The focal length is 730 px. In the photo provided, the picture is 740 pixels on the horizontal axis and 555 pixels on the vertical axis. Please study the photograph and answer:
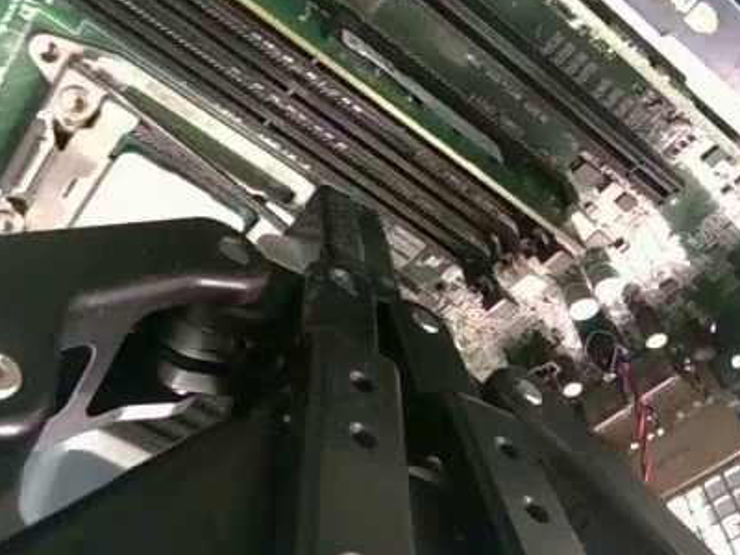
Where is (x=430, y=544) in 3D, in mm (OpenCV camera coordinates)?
(6, 29, 82)

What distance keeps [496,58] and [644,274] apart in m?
0.089

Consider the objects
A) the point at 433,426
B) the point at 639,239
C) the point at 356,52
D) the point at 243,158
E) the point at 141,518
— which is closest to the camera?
the point at 141,518

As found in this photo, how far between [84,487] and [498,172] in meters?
0.176

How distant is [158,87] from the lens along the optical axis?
0.182m

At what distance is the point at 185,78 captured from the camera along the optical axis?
0.590 feet

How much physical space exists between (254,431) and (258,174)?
12.3cm

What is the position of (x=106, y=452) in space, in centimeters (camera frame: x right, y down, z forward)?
(-9.7, 6.5, 26.1)

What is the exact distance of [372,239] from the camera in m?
0.145

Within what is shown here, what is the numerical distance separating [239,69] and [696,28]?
0.107 m

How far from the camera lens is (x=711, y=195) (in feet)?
0.688

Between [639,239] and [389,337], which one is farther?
[639,239]

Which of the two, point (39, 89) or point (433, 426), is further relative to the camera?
point (39, 89)

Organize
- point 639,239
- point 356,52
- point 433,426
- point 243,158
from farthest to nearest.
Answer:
1. point 639,239
2. point 243,158
3. point 356,52
4. point 433,426

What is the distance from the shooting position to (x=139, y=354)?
0.106 m

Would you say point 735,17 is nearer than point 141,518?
No

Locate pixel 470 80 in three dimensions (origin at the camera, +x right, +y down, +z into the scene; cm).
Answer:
(2.5, -4.9, 18.7)

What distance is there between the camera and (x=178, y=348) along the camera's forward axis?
0.107 metres

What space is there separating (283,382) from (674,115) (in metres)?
0.143

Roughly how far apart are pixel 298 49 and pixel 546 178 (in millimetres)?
72

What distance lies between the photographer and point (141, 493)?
70 millimetres

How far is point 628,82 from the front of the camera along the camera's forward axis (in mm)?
189

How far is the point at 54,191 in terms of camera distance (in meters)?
0.193
